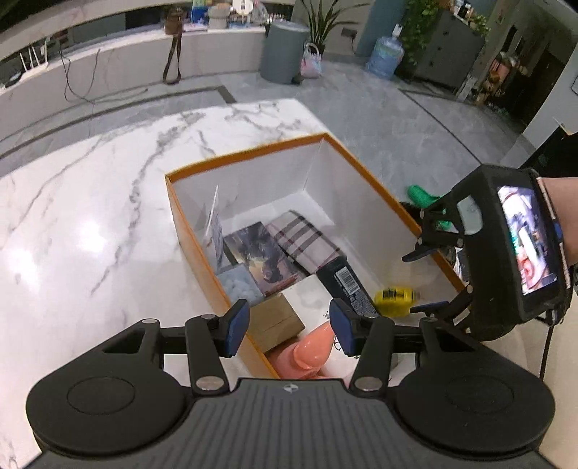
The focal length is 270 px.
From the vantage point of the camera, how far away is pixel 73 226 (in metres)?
0.292

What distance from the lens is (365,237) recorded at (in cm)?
35.0

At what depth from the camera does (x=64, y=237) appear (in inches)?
11.03

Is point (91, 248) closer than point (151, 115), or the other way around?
point (91, 248)

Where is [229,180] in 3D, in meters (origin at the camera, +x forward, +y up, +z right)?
(0.297, 0.070, -0.069)

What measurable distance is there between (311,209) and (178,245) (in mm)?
194

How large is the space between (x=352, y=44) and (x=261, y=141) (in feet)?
7.159

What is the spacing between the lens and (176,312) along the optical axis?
27.3 centimetres

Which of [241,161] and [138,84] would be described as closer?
[241,161]

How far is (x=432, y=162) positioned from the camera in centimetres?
136.2

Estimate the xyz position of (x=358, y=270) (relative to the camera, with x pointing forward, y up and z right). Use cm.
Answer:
(35.3, -3.9, 9.1)

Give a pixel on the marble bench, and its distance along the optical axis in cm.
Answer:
[90,216], 30.8 cm

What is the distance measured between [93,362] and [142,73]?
5.503 feet

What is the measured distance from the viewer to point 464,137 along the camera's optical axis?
1.772 m

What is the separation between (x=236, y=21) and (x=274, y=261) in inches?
67.20

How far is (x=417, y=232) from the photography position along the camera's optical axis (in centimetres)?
27.4

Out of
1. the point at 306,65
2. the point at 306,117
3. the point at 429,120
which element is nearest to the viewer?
the point at 306,117

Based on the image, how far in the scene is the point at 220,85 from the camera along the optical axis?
1345mm
